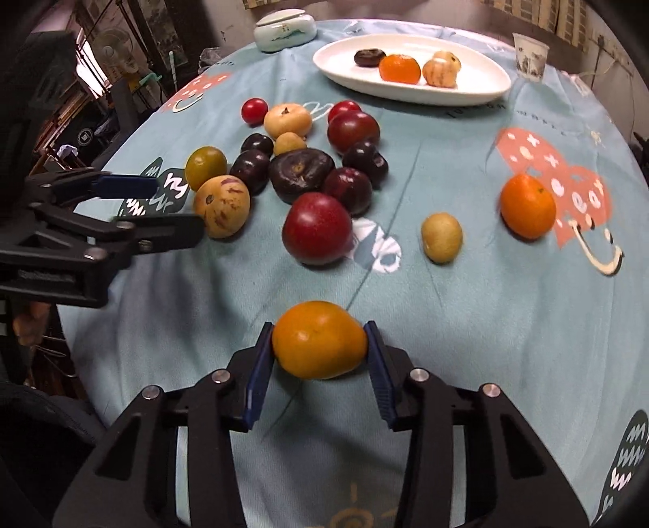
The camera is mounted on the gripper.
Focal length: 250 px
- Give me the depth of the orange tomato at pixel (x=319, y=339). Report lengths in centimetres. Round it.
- 10 centimetres.
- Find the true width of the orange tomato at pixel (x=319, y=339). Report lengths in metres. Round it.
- 0.04 metres.
